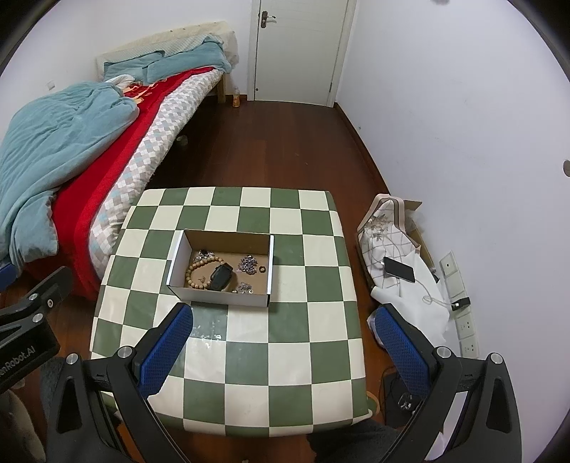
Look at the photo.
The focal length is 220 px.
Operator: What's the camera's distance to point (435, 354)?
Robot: 6.3 centimetres
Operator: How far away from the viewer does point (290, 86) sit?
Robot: 187.2 centimetres
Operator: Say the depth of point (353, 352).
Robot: 36.7 centimetres
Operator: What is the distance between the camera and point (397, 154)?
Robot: 108.2 centimetres
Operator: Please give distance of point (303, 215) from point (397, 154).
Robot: 92.7 centimetres
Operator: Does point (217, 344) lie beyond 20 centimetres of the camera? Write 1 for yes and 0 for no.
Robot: 1
